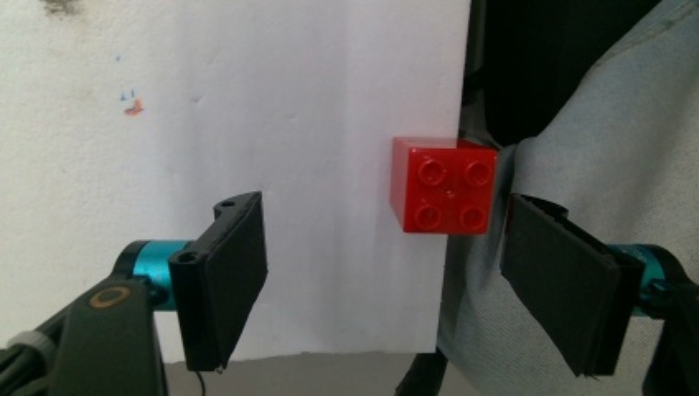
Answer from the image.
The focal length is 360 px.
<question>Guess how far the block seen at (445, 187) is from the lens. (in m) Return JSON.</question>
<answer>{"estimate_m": 0.128}</answer>
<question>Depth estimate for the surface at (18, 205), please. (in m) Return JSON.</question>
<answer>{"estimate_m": 0.175}</answer>
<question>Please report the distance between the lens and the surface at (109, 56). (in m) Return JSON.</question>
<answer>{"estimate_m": 0.158}</answer>
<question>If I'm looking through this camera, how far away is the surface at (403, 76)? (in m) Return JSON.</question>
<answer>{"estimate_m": 0.158}</answer>
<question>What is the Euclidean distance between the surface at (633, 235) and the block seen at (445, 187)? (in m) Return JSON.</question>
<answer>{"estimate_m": 0.101}</answer>
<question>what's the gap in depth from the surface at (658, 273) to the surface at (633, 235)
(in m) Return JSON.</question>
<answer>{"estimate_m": 0.086}</answer>
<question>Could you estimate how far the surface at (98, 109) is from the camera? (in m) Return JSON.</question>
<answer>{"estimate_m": 0.163}</answer>
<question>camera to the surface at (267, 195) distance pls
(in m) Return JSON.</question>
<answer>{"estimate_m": 0.171}</answer>
